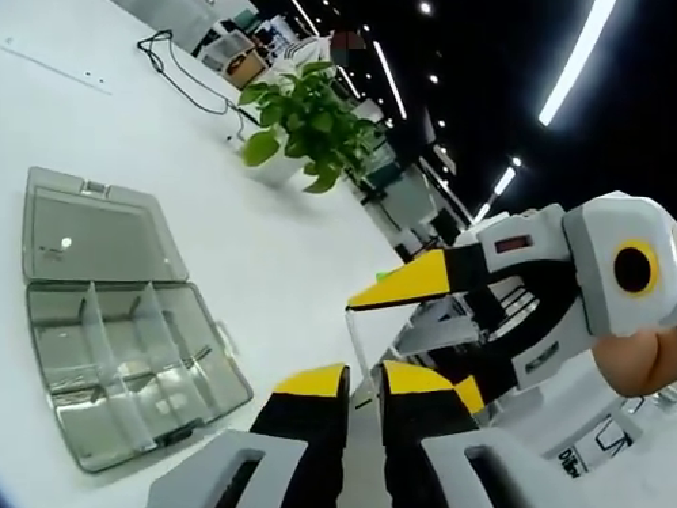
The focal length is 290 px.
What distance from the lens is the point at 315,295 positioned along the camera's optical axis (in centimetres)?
53.1

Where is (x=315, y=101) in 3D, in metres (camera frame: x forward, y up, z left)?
(0.584, 0.345, 0.058)

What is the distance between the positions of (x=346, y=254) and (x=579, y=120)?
3.01m

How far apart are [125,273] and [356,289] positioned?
591 mm

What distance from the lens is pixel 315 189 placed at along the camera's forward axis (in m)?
0.67

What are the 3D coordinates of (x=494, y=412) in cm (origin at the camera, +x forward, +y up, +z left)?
(191.5, -139.2, -129.8)

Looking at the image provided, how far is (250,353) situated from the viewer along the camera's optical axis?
301mm

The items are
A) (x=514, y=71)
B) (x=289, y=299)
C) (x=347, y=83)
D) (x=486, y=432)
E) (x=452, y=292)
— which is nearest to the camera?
(x=486, y=432)

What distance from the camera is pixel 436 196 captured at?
213.99 inches

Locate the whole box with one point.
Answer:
(113, 322)

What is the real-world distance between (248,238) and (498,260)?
1.336 ft

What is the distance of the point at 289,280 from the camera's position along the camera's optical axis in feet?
1.60

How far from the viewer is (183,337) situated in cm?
22.7

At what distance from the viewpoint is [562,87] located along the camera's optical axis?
4.862 feet

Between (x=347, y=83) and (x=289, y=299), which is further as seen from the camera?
(x=347, y=83)

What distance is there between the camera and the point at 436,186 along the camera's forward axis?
17.881 ft

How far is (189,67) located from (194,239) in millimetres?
747

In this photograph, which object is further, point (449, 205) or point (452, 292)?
point (449, 205)
